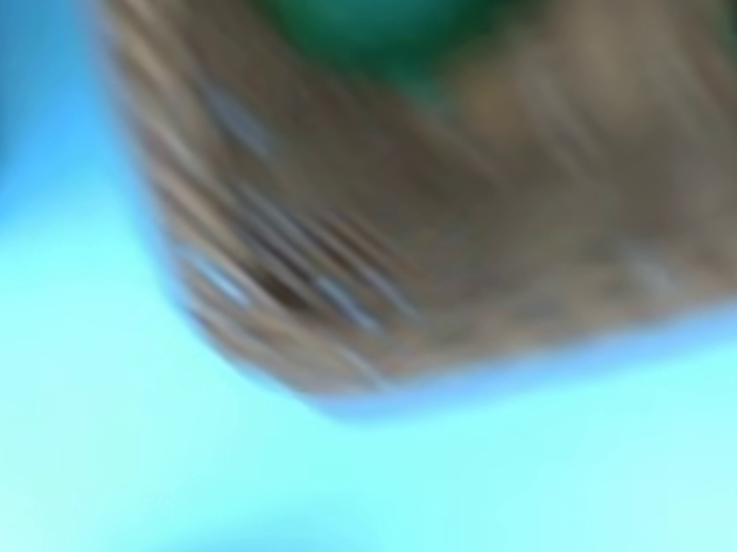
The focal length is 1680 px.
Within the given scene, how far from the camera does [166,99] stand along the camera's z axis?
284 millimetres

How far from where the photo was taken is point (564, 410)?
336 millimetres

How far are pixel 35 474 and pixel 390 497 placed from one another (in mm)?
78

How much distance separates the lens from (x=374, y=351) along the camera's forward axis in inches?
10.94

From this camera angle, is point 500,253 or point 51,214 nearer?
point 500,253

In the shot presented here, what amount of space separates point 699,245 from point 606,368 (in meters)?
0.066

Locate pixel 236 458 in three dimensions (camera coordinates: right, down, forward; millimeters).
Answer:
(-28, 38, 354)

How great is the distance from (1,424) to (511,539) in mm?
113

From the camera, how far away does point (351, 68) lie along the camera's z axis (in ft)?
0.973

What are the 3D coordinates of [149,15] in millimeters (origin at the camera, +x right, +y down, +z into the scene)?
(-36, -43, 285)

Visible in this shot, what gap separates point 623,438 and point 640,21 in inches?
3.22

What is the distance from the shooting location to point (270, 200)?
0.974ft

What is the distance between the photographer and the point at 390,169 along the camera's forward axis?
32.6 cm

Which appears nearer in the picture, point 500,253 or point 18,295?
point 500,253

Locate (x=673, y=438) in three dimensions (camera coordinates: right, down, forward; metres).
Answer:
(0.060, 0.032, 0.330)

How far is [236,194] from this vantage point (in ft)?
0.952

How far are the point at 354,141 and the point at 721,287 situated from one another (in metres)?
0.089

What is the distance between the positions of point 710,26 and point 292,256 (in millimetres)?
90

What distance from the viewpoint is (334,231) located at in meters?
0.307

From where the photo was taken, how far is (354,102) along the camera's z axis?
1.067 feet

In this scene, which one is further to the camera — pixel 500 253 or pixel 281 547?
pixel 281 547
